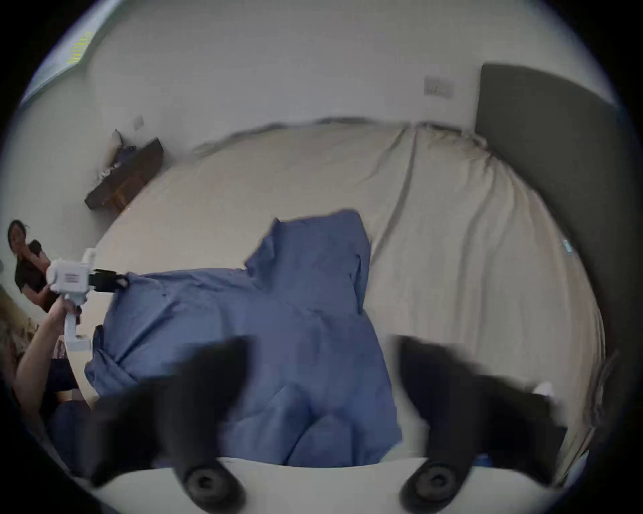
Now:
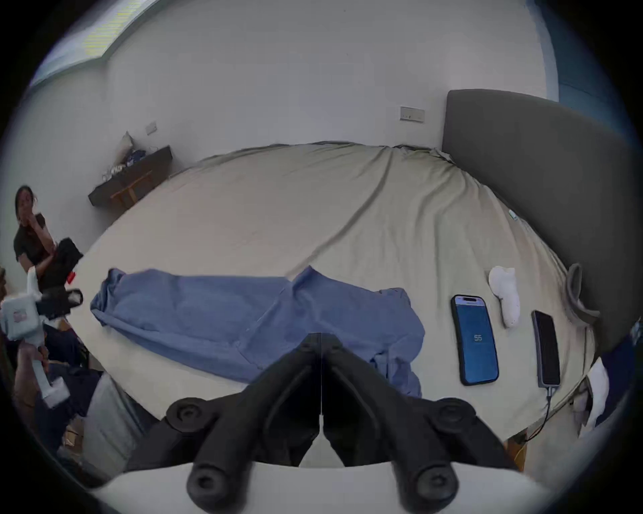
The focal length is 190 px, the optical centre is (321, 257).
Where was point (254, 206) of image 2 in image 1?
[217, 243]
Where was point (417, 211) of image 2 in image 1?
[457, 260]
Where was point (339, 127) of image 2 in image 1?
[348, 101]
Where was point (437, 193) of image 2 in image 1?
[483, 215]
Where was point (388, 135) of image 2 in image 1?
[410, 110]
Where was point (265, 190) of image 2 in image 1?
[237, 209]
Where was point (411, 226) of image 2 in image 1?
[444, 302]
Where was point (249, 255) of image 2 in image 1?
hidden
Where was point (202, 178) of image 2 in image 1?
[182, 180]
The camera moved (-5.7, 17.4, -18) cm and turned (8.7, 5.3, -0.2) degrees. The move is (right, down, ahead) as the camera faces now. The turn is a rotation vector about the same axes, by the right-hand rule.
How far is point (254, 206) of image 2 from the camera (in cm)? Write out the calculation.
Match in image 1: (217, 243)
Lens distortion: too large to triangulate
Depth by eye: about 52.7 cm
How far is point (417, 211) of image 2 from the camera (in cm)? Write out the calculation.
Match in image 1: (457, 260)
Lens distortion: too large to triangulate
Depth by eye: about 46.5 cm
